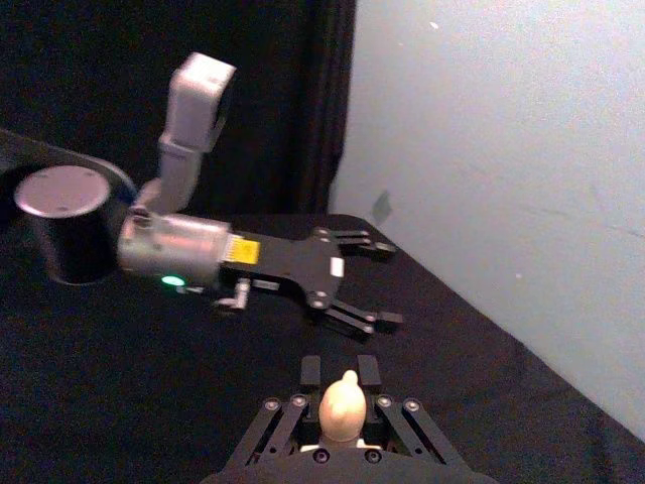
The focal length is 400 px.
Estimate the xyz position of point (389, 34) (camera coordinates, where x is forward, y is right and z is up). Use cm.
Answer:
(73.2, 12.8, 38.5)

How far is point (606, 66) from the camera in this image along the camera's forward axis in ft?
1.30

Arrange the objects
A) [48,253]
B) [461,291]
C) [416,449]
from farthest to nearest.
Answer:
[461,291] → [48,253] → [416,449]

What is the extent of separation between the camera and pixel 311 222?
783 mm

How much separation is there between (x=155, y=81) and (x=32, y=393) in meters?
0.63

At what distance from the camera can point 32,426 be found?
0.987ft

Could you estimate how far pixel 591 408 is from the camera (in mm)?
401

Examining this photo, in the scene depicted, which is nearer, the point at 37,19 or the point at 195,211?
the point at 37,19

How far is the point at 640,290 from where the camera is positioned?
1.238 feet

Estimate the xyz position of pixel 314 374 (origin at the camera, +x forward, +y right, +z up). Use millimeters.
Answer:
(145, -2, -48)

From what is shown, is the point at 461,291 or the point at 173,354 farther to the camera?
the point at 461,291

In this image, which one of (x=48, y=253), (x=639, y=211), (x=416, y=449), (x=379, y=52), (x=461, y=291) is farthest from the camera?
(x=379, y=52)

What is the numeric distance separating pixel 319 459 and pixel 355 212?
2.650 feet

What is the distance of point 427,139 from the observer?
0.65 m

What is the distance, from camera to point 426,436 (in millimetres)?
119

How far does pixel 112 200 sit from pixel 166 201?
56 millimetres

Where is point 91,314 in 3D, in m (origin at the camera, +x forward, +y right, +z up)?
(0.434, -0.252, -0.079)

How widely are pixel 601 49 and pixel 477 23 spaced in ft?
0.63

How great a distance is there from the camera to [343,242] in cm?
35.8

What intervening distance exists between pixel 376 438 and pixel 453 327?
410 millimetres

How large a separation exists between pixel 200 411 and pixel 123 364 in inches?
3.74

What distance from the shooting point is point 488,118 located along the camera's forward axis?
21.02 inches
